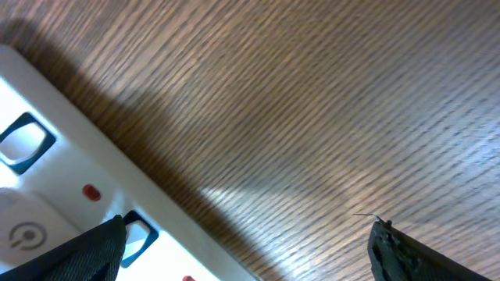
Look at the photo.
Q: lateral/vertical alignment correction for the socket at (x=47, y=211)
A: Left: 7.1 cm and up: 1.1 cm.
Q: Required end-effector translation to the blue-rimmed rocker switch at (x=23, y=140)?
A: Left: 8.5 cm, up: 3.1 cm and forward: 1.4 cm.
